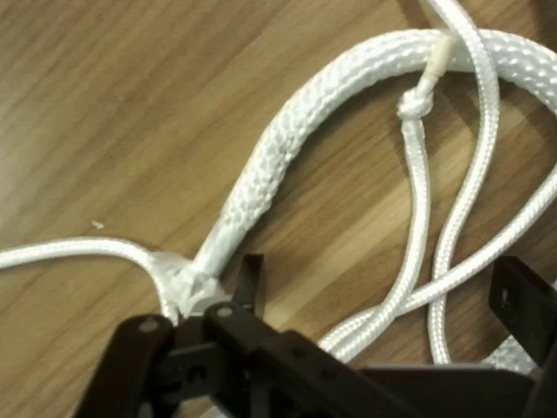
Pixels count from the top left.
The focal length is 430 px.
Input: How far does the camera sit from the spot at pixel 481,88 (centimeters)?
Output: 14.3 cm
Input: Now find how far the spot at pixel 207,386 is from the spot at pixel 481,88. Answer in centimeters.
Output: 12.9 cm
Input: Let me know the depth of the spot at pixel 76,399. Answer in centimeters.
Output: 17.3 cm
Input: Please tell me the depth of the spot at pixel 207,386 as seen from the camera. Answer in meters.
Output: 0.116 m
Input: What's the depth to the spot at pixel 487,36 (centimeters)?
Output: 14.2 cm
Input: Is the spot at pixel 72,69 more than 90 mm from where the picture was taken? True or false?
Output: true
